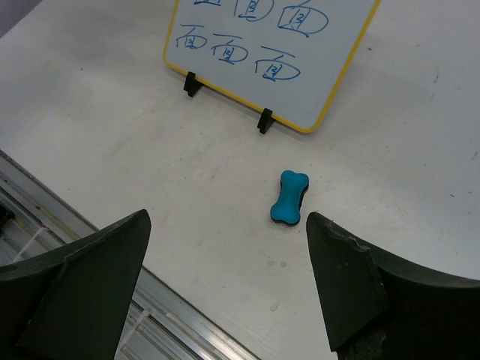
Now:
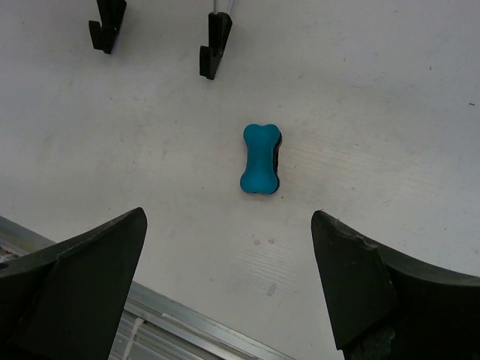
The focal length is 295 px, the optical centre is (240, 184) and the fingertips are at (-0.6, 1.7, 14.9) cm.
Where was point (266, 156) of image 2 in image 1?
[295, 195]
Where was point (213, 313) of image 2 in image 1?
[217, 317]
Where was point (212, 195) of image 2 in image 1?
[243, 217]
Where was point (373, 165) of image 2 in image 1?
[374, 222]
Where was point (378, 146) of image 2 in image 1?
[380, 210]
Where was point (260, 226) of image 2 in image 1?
[276, 251]
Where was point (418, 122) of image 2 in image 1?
[412, 199]
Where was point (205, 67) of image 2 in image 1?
[263, 123]
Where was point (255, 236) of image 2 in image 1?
[270, 258]
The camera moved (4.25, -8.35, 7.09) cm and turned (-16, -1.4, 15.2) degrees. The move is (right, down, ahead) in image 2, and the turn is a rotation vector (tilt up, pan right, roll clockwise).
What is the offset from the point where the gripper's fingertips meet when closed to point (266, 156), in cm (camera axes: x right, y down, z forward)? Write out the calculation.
In image 1: (295, 195)
Lens distortion: small
With the camera's turn undone = (295, 195) rotated by (16, 1.4, -15.2) degrees = (294, 95)
Disparity in y = 95 − 156 = -61 px
Pixels from centre = 95 − 184 = -89 px
Depth = (focal length × move down − pixels from centre × move ahead) / disparity = (295 × (-8.35) − (-89) × 7.09) / (-61) = (-2463.25 − (-631.01)) / (-61) = -1832.24 / (-61) = 30.0 cm
Right of the camera = (x − centre x) × depth / focal length = (266 − 240) × 30.0 / 295 = 2.6 cm
Down from the camera = (y − centre y) × depth / focal length = (156 − 184) × 30.0 / 295 = -2.8 cm
From the fingertips = (right, down, depth) − fingertips = (2.6, -2.8, 30.0) − (-0.6, 1.7, 14.9) = (3.2, -4.5, 15.1) cm
Is that point where the fingertips would close? no
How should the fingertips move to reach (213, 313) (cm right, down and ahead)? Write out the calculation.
In image 1: (217, 317)
Lens distortion: small
With the camera's turn undone = (217, 317) rotated by (16, 1.4, -15.2) degrees = (248, 228)
Disparity in y = 228 − 313 = -85 px
Pixels from centre = 228 − 184 = 44 px
Depth = (focal length × move down − pixels from centre × move ahead) / disparity = (295 × (-8.35) − 44 × 7.09) / (-85) = (-2463.25 − 311.96) / (-85) = -2775.21 / (-85) = 32.6 cm
Right of the camera = (x − centre x) × depth / focal length = (213 − 240) × 32.6 / 295 = -3.0 cm
Down from the camera = (y − centre y) × depth / focal length = (313 − 184) × 32.6 / 295 = 14.3 cm
From the fingertips = (right, down, depth) − fingertips = (-3.0, 14.3, 32.6) − (-0.6, 1.7, 14.9) = (-2.4, 12.6, 17.7) cm
Is that point where the fingertips would close? no
